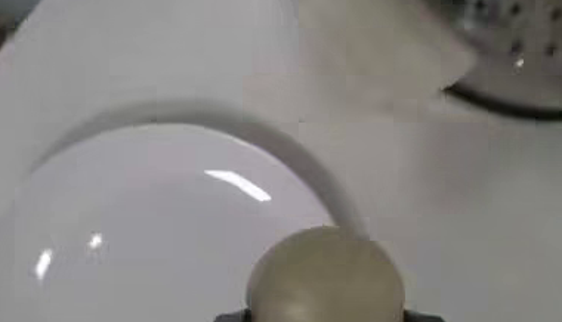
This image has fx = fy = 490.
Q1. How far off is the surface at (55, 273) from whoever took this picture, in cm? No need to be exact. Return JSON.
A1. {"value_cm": 41}

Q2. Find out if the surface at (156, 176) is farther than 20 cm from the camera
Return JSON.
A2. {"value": true}

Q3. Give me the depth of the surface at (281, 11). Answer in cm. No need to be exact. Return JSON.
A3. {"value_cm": 44}

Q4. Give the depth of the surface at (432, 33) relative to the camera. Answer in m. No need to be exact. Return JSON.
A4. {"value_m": 0.24}

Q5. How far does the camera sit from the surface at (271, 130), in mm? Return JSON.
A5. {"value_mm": 436}

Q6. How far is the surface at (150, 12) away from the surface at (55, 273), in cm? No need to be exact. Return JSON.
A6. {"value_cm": 23}

